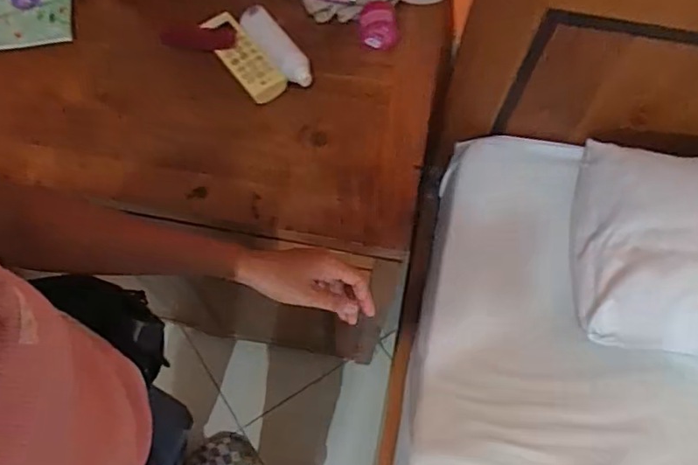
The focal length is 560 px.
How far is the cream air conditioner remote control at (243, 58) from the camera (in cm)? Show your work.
Edge pixels: (209, 19), (277, 98)
Actual size parallel to the image plane ≈ 14.1 cm
Size in the image = √((277 - 209)² + (98 - 19)²) = 104 px
Distance from the camera = focal length · actual size / size in the image = 560 · 14.1 / 104 = 75.9 cm
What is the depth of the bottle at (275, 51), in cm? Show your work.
Edge pixels: (245, 10), (311, 85)
Actual size parallel to the image plane ≈ 13.4 cm
Size in the image = √((311 - 245)² + (85 - 10)²) = 100 px
Distance from the camera = focal length · actual size / size in the image = 560 · 13.4 / 100 = 75.0 cm
